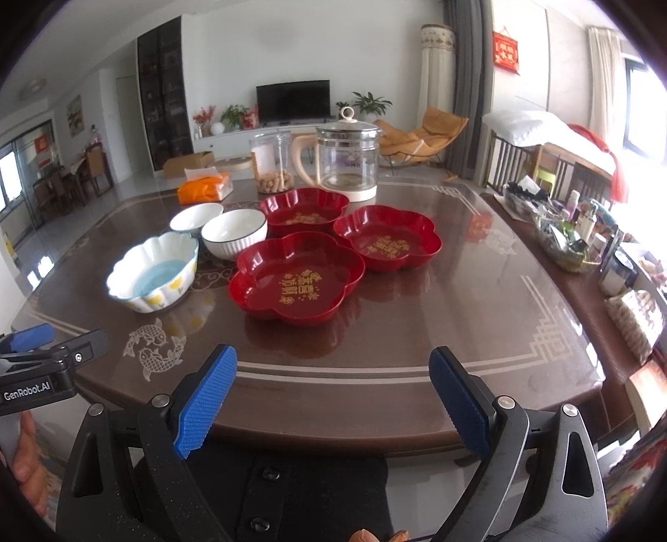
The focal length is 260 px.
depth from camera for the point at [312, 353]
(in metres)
around 0.282 m
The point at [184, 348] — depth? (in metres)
around 0.283 m
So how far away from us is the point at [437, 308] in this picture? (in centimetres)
around 32.9 cm
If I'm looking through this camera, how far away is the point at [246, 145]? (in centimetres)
around 270.1 cm
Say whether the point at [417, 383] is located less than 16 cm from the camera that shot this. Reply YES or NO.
NO
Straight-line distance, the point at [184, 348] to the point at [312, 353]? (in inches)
around 6.5 in
